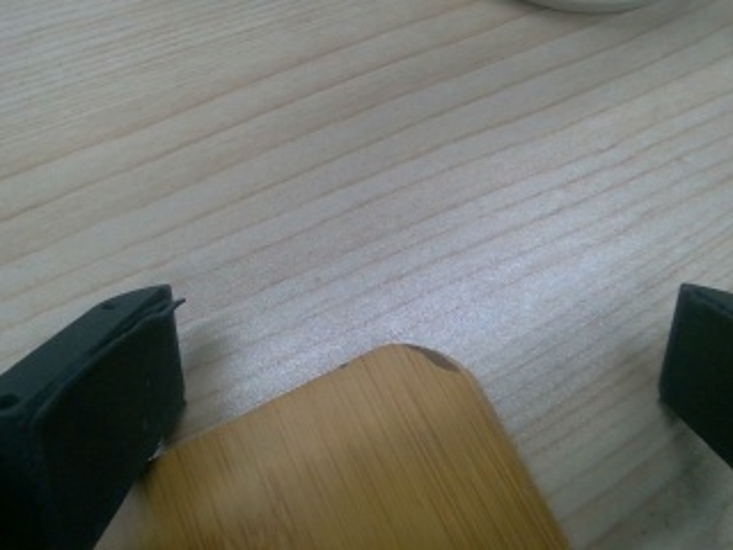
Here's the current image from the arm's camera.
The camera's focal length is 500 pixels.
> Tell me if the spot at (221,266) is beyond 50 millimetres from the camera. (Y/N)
Y
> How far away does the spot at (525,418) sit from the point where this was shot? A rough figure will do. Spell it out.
ninety-six millimetres
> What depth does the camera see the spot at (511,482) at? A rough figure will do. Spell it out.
eighty-two millimetres
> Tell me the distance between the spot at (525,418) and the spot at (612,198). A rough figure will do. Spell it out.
fifty-five millimetres
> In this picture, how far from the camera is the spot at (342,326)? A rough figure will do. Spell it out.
one hundred three millimetres
